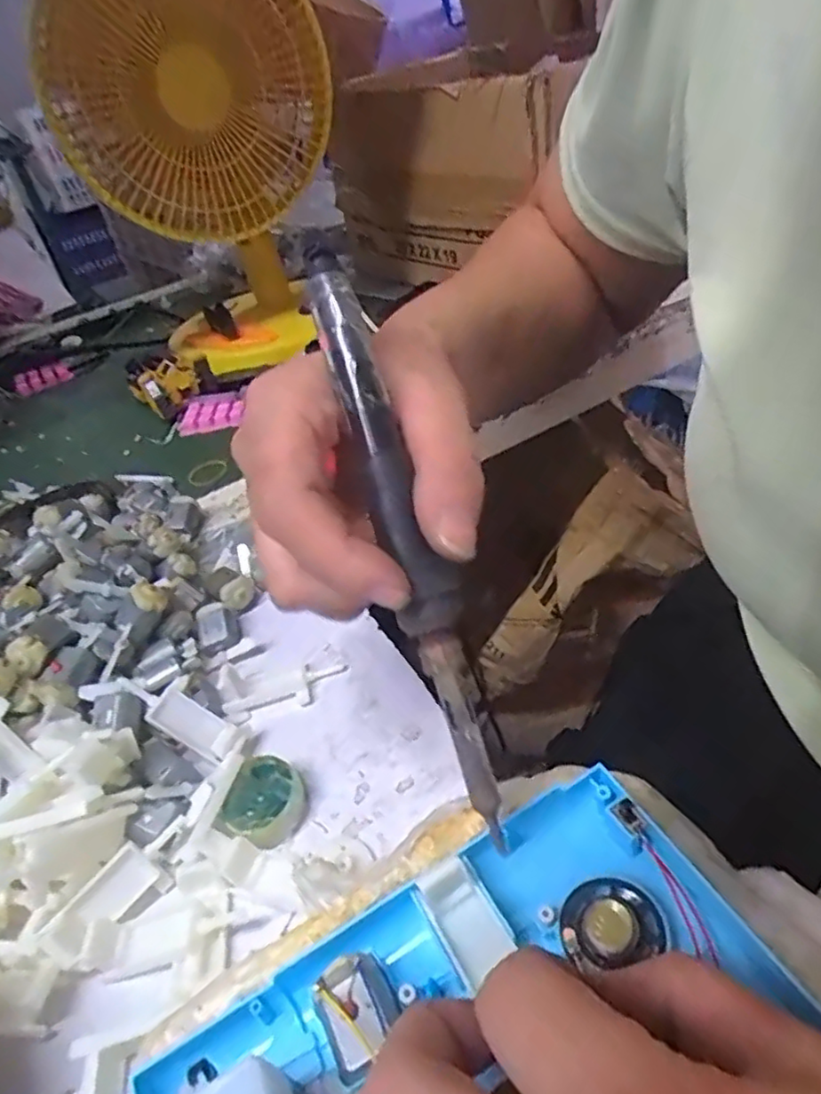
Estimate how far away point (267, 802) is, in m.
0.263
